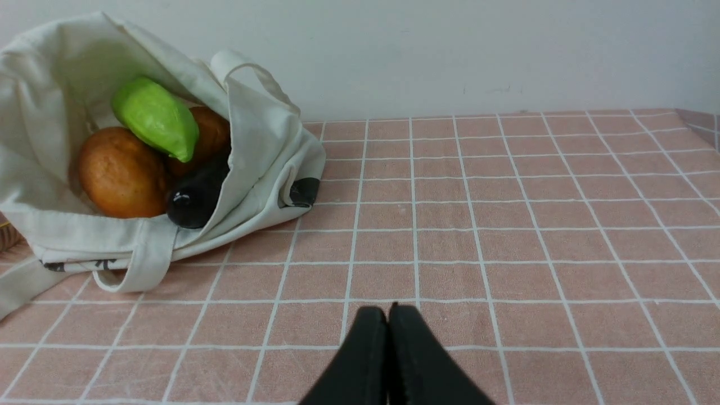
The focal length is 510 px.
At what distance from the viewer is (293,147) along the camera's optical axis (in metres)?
0.43

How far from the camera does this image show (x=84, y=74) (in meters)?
0.38

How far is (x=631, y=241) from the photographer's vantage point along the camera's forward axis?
1.256ft

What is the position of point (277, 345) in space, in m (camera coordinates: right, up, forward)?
(-0.051, -0.085, 0.313)

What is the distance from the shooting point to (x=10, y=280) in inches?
13.57

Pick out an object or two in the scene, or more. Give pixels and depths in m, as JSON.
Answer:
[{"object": "bag", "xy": [264, 147], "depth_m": 0.396}]

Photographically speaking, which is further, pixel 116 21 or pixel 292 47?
pixel 292 47

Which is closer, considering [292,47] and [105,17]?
[105,17]

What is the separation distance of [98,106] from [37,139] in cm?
6.5

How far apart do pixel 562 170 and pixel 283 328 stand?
299mm

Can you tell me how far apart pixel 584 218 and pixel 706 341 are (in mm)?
129

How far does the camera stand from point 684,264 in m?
0.36

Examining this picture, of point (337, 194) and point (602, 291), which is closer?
point (602, 291)

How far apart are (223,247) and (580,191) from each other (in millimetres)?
302

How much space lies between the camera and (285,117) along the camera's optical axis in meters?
0.43

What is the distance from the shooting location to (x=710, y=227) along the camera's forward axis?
393mm

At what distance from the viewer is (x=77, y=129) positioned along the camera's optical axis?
1.244 feet

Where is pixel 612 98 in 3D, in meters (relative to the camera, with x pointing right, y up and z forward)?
(0.277, 0.120, 0.563)
